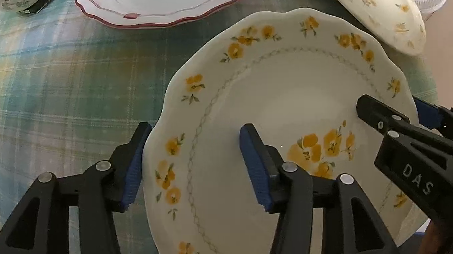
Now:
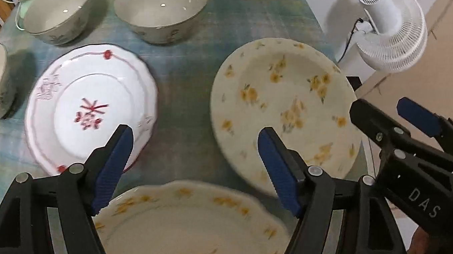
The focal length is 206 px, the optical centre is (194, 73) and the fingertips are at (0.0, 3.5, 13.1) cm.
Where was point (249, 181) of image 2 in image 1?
[364, 23]
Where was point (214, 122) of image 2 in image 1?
out of view
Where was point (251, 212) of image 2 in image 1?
[375, 58]
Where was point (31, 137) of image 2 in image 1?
out of view
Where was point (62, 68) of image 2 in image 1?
out of view
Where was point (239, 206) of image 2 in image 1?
[364, 49]
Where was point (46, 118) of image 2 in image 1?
out of view
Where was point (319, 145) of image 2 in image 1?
[394, 23]
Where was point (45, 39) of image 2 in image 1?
out of view
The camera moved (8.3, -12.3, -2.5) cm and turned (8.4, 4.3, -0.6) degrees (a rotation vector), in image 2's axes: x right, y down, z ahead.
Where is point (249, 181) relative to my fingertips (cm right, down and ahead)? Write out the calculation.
In image 1: (364, 23)
Lens distortion: too large to triangulate
Depth ≈ 16.8 cm
Right of the camera ≈ 5.1 cm
Down from the camera ≈ 10.1 cm
From the fingertips = (right, down, depth) − fingertips = (5.1, 10.1, 16.8) − (0.0, 3.5, 13.1) = (5.1, 6.6, 3.7) cm
Would the fingertips close on that exact spot? no
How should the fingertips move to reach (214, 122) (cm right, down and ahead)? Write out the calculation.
In image 1: out of view, so can't triangulate
Depth ≈ 19.9 cm
Right of the camera ≈ 2.0 cm
Down from the camera ≈ 4.9 cm
From the fingertips = (right, down, depth) − fingertips = (2.0, 4.9, 19.9) − (0.0, 3.5, 13.1) = (2.0, 1.4, 6.8) cm
Would the fingertips close on that exact spot? no
